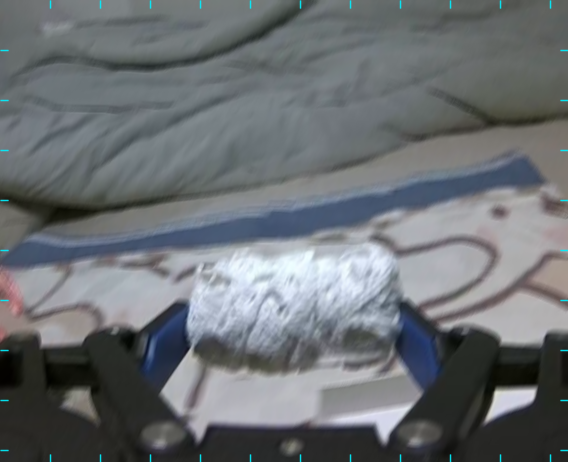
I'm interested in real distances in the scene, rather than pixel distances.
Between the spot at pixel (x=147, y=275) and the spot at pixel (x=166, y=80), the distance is 0.487 metres.
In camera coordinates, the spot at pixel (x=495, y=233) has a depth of 0.488 metres.
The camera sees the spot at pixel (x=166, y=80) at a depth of 0.859 metres.
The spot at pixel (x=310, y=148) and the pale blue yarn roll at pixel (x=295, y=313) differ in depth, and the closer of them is the pale blue yarn roll at pixel (x=295, y=313).
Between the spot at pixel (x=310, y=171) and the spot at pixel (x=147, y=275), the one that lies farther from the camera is the spot at pixel (x=310, y=171).
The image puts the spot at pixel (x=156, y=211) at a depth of 0.725 metres.
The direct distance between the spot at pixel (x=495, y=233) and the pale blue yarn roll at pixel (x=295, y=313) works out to 0.448 metres.
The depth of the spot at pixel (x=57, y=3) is 1.029 metres.
